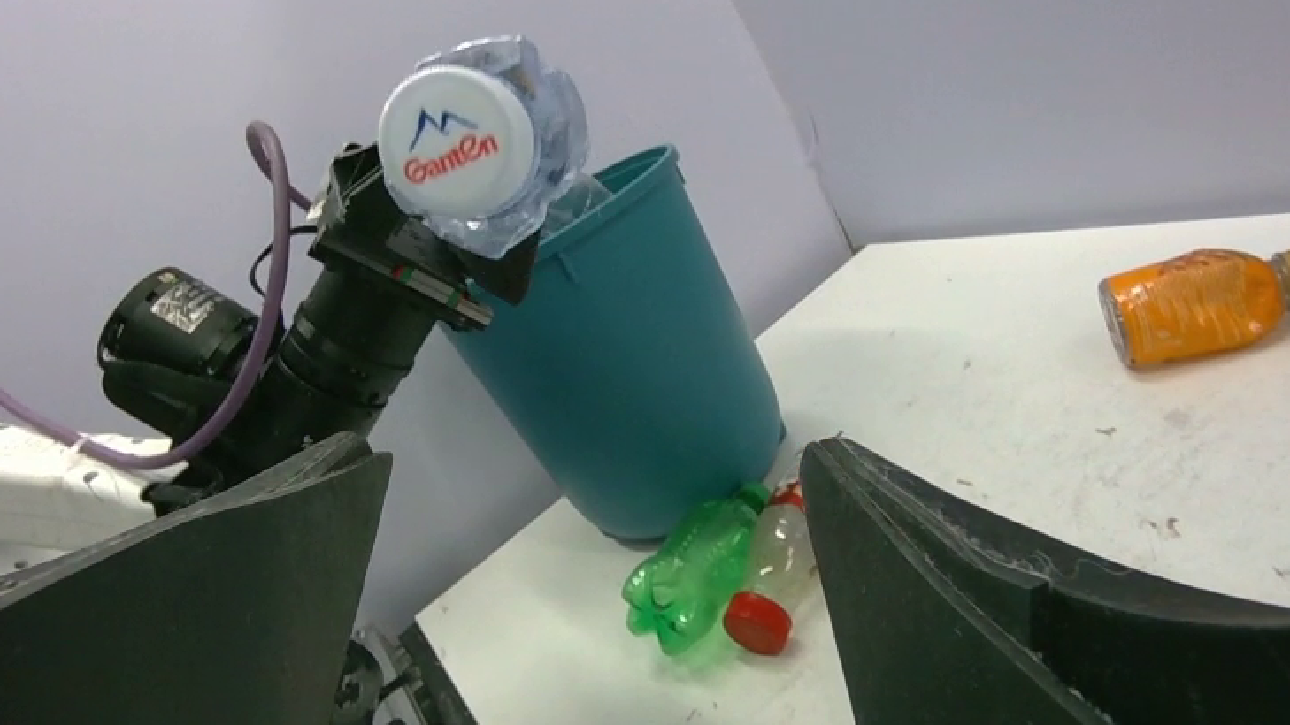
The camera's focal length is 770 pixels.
Operator: Could you tell me the width of the white cap (millimetres)?
Robot: 34
Operator: Could you estimate how far the green bottle is from the camera (millimetres)?
Robot: 488
Operator: the depth at the round teal-blue plastic bin (millimetres)?
Robot: 548
Operator: Let me know the depth of the white cap. Report lengths in millimetres.
Robot: 164
